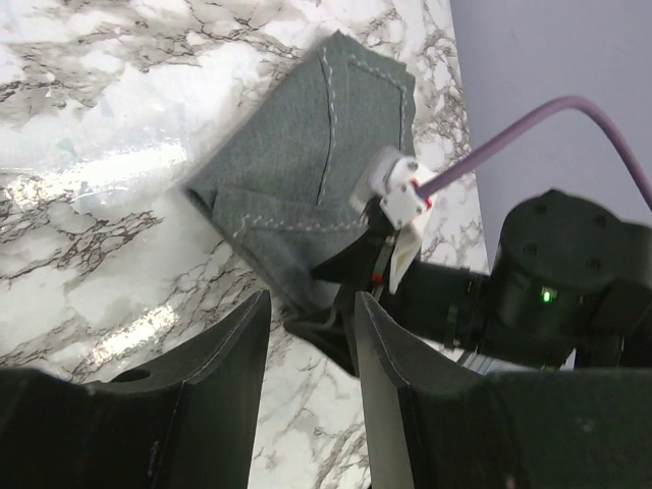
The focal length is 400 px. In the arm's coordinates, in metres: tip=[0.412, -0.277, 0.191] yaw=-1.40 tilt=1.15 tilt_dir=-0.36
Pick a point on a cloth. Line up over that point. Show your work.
Cloth: pixel (275, 191)
Spot straight below the gripper: (127, 285)
Offset right in the image ≈ 0.119 m
Offset up in the image ≈ 0.077 m
Image right, in the arm's axes = (cos(yaw), sin(yaw)) = (cos(-1.40), sin(-1.40)) = (0.170, -0.985)
Image up, in the arm's axes = (-sin(yaw), cos(yaw)) = (0.985, 0.170)
Move = offset right × image right + offset up × image up = 0.119 × (0.170, -0.985) + 0.077 × (0.985, 0.170) = (0.096, -0.104) m
Goal = tip + move = (0.412, -0.277) + (0.096, -0.104) = (0.508, -0.381) m
Length of the move = √(0.096² + (-0.104)²) = 0.142 m
Already lined up (within 0.02 m)? 0.142 ≥ 0.02, so no
